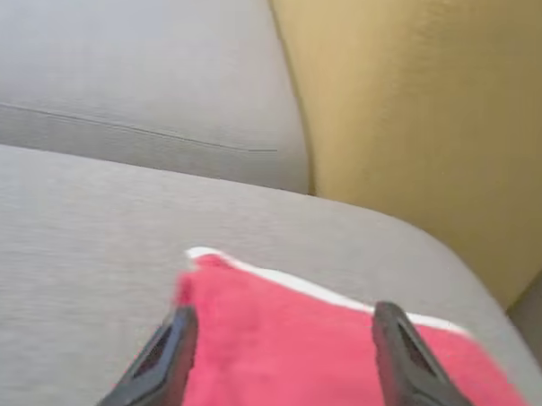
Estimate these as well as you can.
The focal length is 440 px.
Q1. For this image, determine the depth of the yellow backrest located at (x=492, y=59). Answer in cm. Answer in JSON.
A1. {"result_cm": 40}

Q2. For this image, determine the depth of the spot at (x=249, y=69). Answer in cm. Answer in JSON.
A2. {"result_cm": 68}

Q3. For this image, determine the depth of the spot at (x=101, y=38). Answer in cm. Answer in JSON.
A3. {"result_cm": 59}

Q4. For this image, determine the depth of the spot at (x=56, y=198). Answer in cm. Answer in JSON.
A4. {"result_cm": 28}

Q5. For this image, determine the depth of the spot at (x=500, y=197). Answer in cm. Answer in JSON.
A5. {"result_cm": 47}

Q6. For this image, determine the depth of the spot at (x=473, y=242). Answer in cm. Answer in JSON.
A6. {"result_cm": 50}

